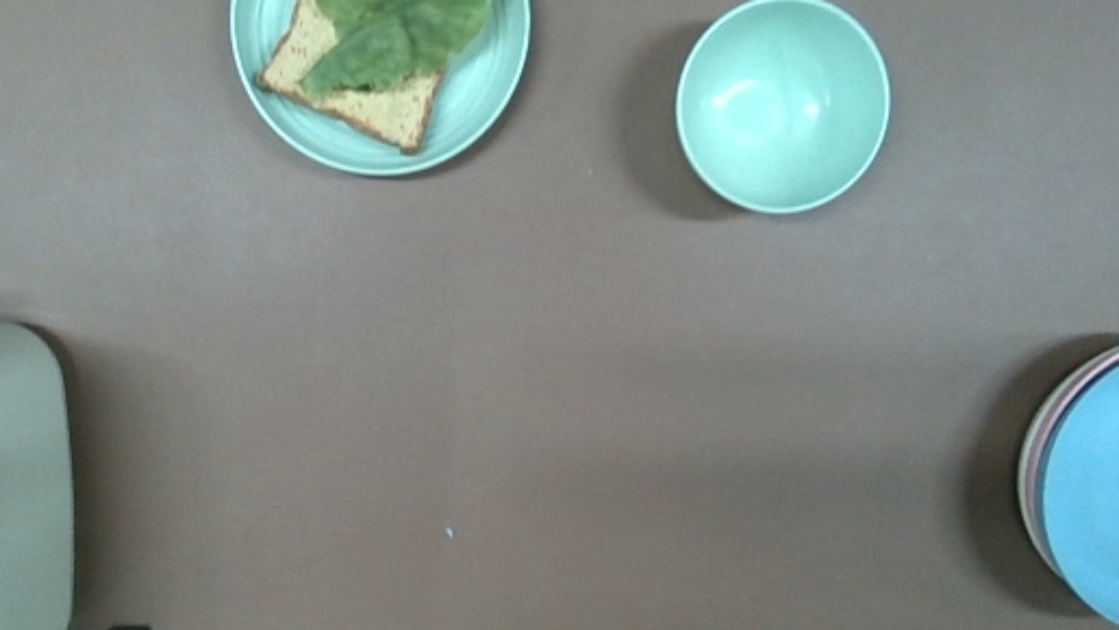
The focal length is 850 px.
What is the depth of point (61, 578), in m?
0.581
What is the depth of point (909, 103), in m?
0.578
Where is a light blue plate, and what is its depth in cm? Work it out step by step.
Pixel: (485, 74)
Opposite edges: (231, 20), (529, 20)
Size in the image = 529 - 231 = 298 px
Actual size ≈ 19.8 cm
Distance from the camera = focal length × actual size / size in the image = 850 × 19.8 / 298 = 56.5 cm
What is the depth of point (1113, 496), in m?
0.580
